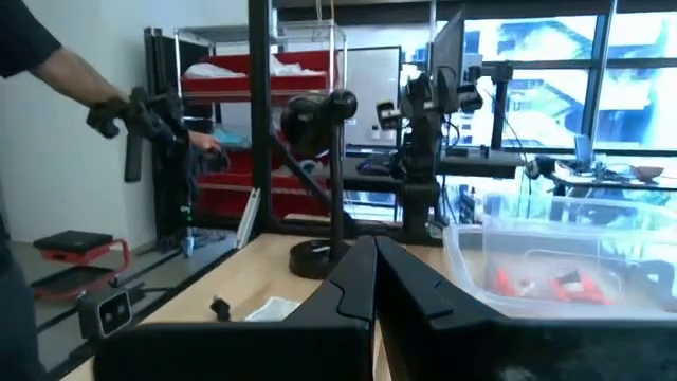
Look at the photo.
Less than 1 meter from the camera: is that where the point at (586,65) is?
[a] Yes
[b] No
b
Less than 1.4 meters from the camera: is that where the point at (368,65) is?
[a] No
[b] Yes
a
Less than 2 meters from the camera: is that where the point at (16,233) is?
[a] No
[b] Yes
a
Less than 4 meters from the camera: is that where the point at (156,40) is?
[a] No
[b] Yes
b
